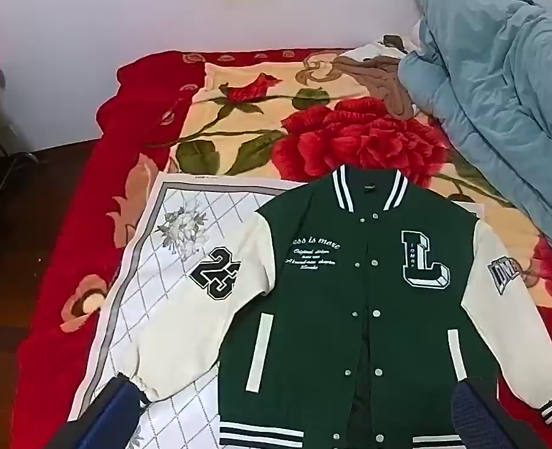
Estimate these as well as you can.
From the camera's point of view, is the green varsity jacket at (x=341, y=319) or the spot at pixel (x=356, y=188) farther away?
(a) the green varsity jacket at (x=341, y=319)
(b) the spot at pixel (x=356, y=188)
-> (b)
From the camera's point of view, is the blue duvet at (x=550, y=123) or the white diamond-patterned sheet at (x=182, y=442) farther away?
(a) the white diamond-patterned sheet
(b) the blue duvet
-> (b)
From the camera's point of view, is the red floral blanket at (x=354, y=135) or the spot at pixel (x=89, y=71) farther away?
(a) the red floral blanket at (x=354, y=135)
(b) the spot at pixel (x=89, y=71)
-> (b)
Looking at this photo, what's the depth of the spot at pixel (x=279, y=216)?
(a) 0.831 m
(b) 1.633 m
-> (a)
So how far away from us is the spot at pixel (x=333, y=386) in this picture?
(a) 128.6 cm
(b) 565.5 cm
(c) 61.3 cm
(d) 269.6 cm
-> (c)
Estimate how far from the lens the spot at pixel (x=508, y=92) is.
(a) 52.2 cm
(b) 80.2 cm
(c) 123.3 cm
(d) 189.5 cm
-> (b)
